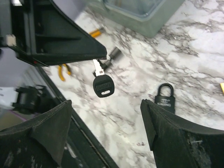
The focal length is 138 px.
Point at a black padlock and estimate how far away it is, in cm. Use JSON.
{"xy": [165, 99], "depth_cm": 35.7}
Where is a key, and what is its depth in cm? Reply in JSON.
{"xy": [103, 86], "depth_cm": 17.3}
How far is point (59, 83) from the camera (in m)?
0.578
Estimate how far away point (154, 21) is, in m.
0.383
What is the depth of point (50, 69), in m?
0.631
